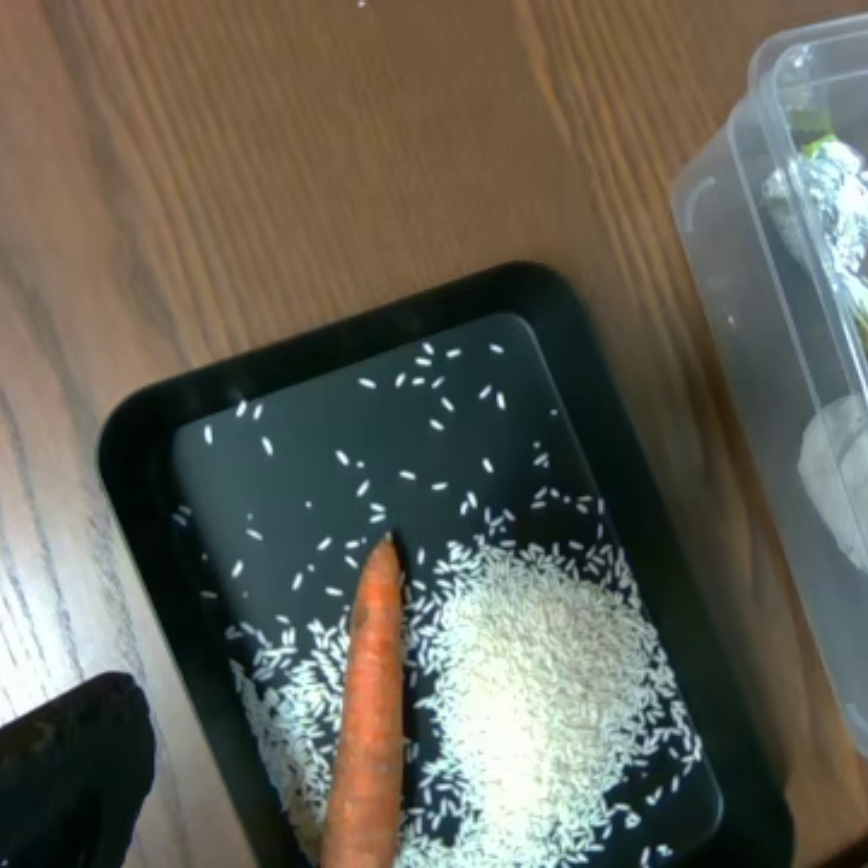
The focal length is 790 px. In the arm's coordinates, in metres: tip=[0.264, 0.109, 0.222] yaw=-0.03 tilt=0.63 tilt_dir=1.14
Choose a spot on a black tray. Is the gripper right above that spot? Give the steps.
Black tray: pixel (271, 485)
Going straight down, the gripper lands at: (352, 585)
Error right in the image ≈ -0.033 m
Error up in the image ≈ 0.038 m
Image right, in the arm's axes = (cos(yaw), sin(yaw)) = (cos(-0.03), sin(-0.03)) = (1.000, -0.030)
Image up, in the arm's axes = (-sin(yaw), cos(yaw)) = (0.030, 1.000)
Move = error right × image right + error up × image up = -0.033 × (1.000, -0.030) + 0.038 × (0.030, 1.000) = (-0.032, 0.039) m
Target = tip + move = (0.264, 0.109) + (-0.032, 0.039) = (0.232, 0.148) m
Length of the move = √((-0.032)² + 0.039²) = 0.050 m
Lined up (within 0.02 m)? 0.050 ≥ 0.02, so no
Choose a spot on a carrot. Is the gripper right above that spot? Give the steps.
Carrot: pixel (360, 833)
Going straight down, the gripper lands at: (352, 585)
Error right in the image ≈ 0.004 m
Error up in the image ≈ -0.088 m
Image right, in the arm's axes = (cos(yaw), sin(yaw)) = (cos(-0.03), sin(-0.03)) = (1.000, -0.030)
Image up, in the arm's axes = (-sin(yaw), cos(yaw)) = (0.030, 1.000)
Move = error right × image right + error up × image up = 0.004 × (1.000, -0.030) + (-0.088) × (0.030, 1.000) = (0.001, -0.088) m
Target = tip + move = (0.264, 0.109) + (0.001, -0.088) = (0.265, 0.021) m
Length of the move = √(0.001² + (-0.088)²) = 0.088 m
Lined up (within 0.02 m)? 0.088 ≥ 0.02, so no
